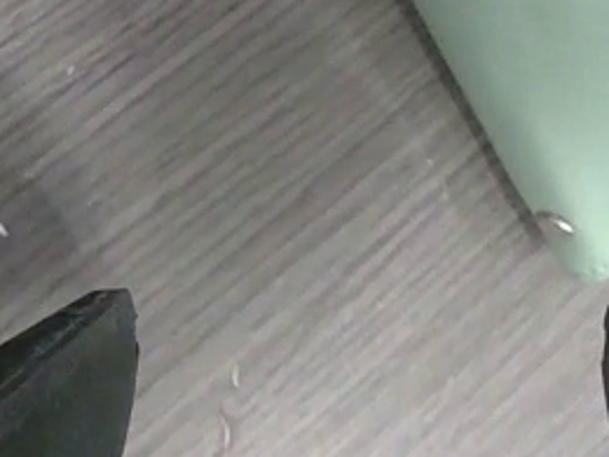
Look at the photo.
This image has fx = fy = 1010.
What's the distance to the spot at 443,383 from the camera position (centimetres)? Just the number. 20.3
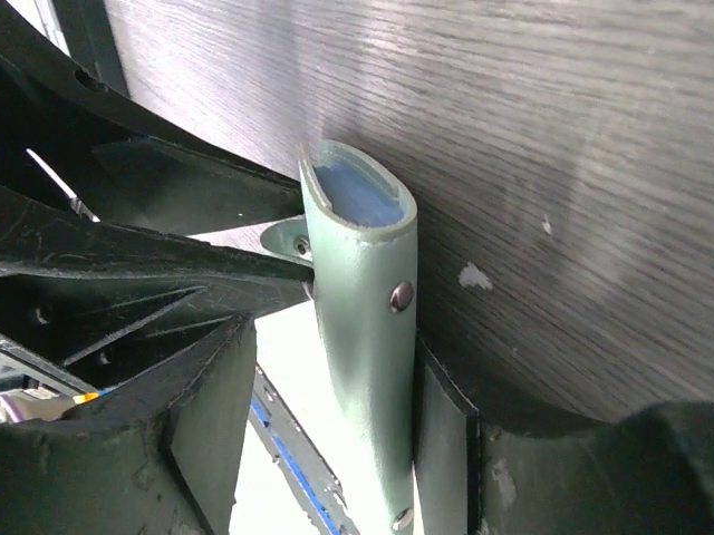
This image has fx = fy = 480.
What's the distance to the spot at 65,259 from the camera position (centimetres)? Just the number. 10.9
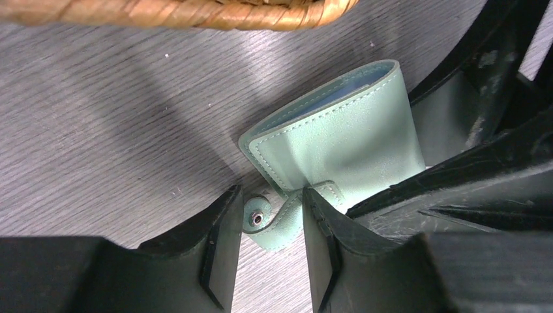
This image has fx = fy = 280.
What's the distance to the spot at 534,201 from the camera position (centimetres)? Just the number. 9.6
